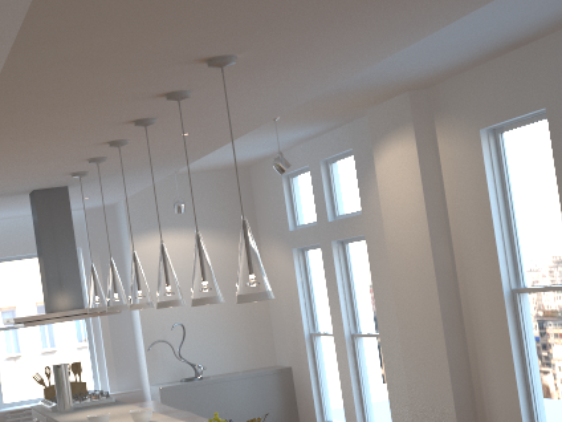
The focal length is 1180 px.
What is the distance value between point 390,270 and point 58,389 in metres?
2.56

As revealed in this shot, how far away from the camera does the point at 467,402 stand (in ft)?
26.0

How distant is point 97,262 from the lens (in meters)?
11.6

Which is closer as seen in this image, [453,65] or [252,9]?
[252,9]

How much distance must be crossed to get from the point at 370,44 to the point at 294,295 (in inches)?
239

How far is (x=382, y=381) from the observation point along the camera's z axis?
9456mm

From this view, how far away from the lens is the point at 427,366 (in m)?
8.20

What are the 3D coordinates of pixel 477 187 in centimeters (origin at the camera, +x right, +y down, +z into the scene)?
(121, -14, 754)

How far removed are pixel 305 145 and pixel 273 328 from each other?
7.26 feet

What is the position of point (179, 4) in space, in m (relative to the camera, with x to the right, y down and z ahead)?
(-0.32, -0.66, 3.76)

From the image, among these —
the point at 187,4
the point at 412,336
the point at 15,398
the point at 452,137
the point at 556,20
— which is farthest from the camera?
the point at 15,398

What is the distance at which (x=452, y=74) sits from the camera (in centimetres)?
757

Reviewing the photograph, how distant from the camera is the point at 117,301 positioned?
740cm

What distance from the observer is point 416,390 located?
8.40 metres

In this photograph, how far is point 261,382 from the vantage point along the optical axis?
11.1 metres

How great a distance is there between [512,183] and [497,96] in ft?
1.83

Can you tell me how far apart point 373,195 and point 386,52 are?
3796 mm

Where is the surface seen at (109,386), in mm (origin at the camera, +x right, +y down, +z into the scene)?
(-1695, 1742, 11504)

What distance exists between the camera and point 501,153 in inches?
292

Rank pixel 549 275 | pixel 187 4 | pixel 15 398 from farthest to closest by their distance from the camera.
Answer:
pixel 15 398 > pixel 549 275 > pixel 187 4

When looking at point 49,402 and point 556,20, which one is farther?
point 49,402

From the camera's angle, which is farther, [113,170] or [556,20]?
[113,170]

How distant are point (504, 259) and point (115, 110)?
9.39 ft
